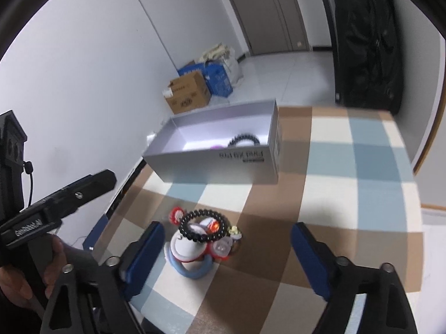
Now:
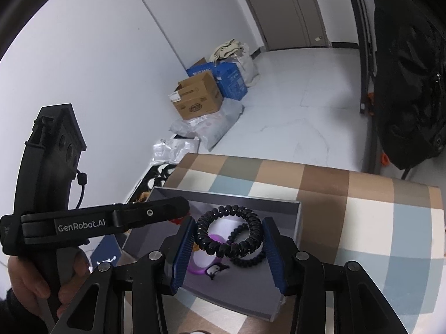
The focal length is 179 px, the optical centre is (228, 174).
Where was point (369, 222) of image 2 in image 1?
[329, 127]
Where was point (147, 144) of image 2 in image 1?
[141, 136]
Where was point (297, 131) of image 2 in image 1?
hidden
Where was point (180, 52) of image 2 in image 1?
[172, 54]
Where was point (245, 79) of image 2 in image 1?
[231, 80]
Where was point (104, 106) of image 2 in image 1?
[103, 97]
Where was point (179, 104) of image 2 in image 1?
[171, 99]
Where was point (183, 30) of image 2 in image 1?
[175, 34]
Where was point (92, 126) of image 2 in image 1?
[92, 115]
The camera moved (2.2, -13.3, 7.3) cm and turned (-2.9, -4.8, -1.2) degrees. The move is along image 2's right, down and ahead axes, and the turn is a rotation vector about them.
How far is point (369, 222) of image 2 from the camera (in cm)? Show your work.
Same point in image 1: (329, 127)
Lens distortion: too large to triangulate
Depth by eye ≈ 14.4 cm
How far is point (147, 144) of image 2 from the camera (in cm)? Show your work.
Same point in image 1: (141, 136)
Lens distortion: too large to triangulate
Depth by eye ≈ 100.7 cm
